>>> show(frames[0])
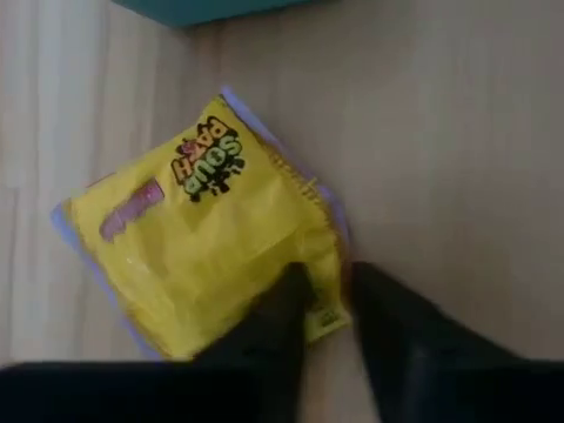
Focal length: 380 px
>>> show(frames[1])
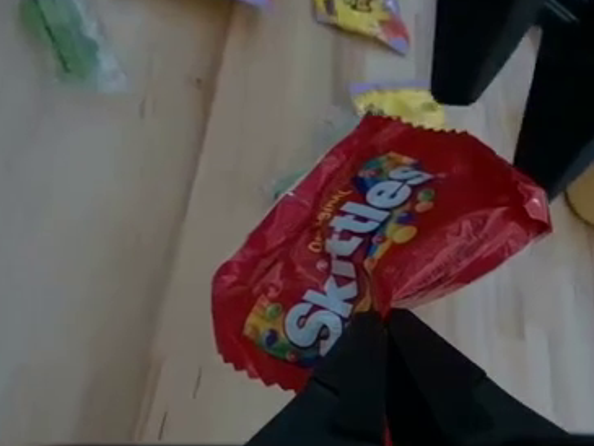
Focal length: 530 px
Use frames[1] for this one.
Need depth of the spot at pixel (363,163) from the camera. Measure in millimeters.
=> 135 millimetres
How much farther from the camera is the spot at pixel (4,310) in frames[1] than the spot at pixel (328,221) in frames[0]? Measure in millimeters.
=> 93 millimetres
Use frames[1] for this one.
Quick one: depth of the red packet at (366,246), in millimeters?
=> 118 millimetres
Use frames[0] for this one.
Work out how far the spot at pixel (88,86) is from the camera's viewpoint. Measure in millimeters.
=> 137 millimetres
